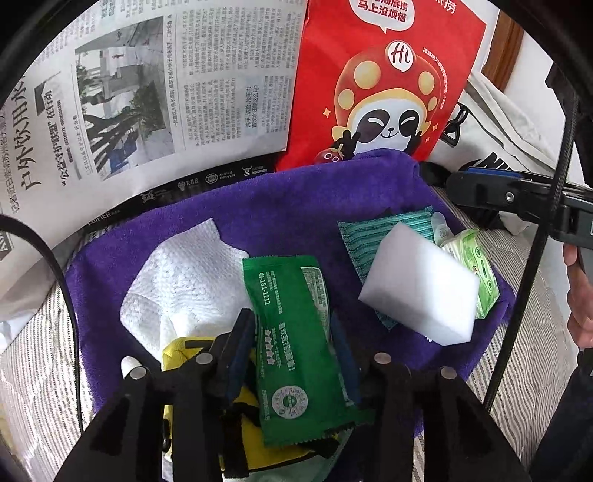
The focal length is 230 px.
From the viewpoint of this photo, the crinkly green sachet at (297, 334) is 114 mm away.
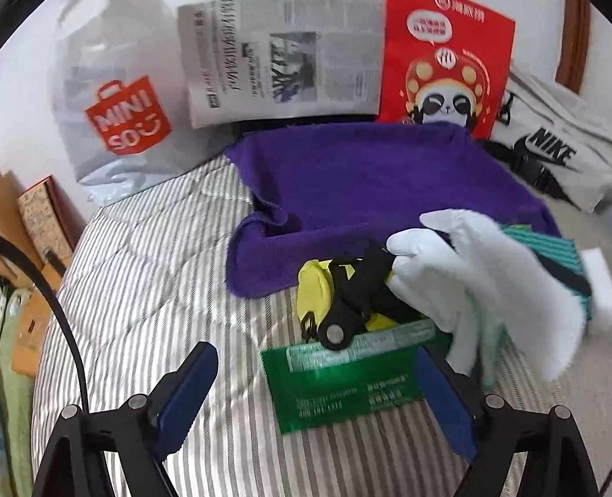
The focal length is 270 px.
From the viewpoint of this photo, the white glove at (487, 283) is 104 mm away.
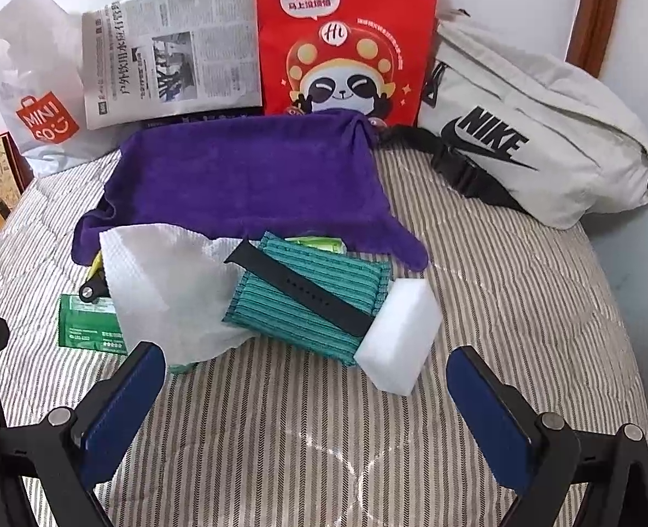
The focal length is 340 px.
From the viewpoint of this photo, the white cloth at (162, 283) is 222 mm away.
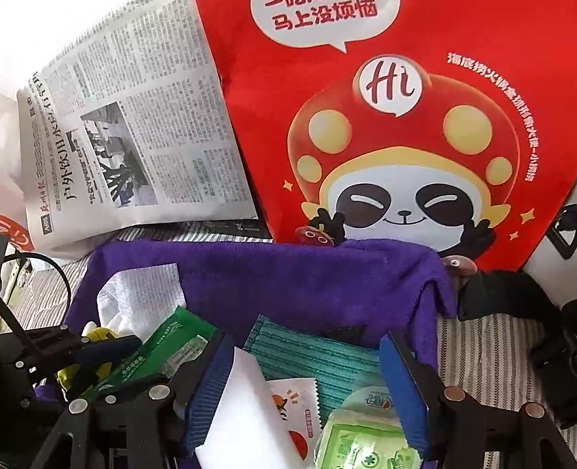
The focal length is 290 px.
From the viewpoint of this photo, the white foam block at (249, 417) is 129 mm away.
